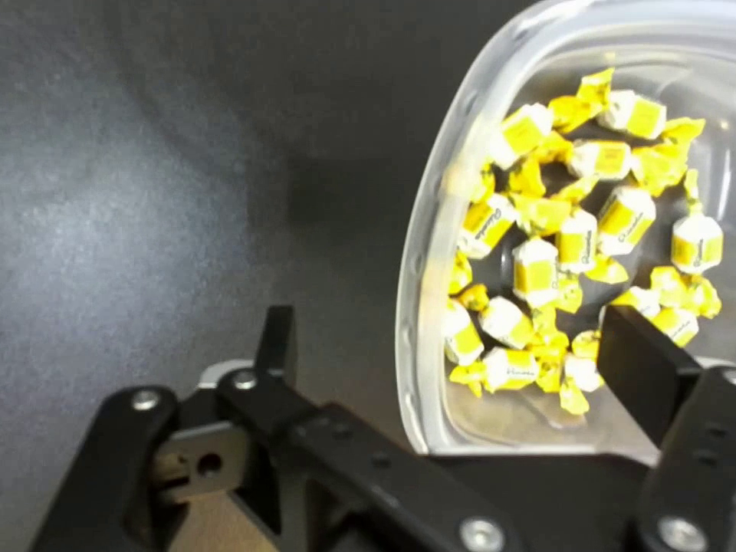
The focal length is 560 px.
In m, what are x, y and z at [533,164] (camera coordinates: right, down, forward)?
(0.062, -0.042, 0.215)

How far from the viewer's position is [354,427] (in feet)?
0.307

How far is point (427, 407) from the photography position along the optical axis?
189 mm

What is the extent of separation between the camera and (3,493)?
221 mm

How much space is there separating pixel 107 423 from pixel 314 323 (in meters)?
0.131

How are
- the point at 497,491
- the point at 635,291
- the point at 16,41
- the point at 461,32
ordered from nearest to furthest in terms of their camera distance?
the point at 497,491 < the point at 16,41 < the point at 461,32 < the point at 635,291

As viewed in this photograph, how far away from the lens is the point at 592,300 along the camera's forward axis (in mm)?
246

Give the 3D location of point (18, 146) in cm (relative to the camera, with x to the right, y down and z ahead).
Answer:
(-11.9, -4.4, 18.7)

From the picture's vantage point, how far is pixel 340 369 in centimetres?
23.6

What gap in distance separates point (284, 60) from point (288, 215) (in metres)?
0.055

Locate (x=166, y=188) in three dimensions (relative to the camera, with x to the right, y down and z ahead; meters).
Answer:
(-0.073, -0.032, 0.201)

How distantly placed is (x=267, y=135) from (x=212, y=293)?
0.064 m

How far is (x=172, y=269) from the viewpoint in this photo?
210 millimetres

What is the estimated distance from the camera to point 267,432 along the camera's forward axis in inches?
3.82

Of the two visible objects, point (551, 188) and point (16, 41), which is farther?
point (551, 188)

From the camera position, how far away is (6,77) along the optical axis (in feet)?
0.593

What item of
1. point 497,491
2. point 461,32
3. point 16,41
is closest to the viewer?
point 497,491

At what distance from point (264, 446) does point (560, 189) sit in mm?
172

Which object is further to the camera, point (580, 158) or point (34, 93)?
point (580, 158)

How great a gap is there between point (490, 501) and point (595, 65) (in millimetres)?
181

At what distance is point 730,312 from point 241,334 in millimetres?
212

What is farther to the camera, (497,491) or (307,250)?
(307,250)

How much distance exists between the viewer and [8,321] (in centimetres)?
20.2
